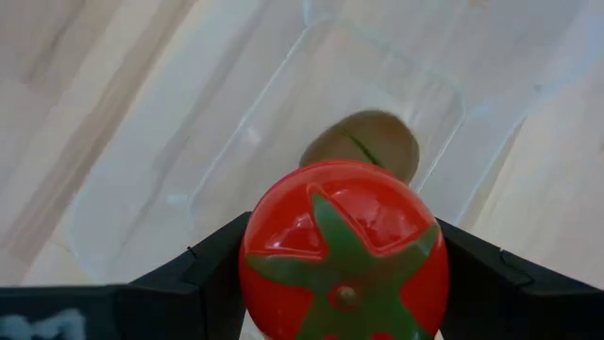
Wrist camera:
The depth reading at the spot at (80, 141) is 203 mm.
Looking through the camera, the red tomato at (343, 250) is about 67 mm away.
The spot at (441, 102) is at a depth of 200 mm.
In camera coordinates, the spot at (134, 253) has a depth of 193 mm.
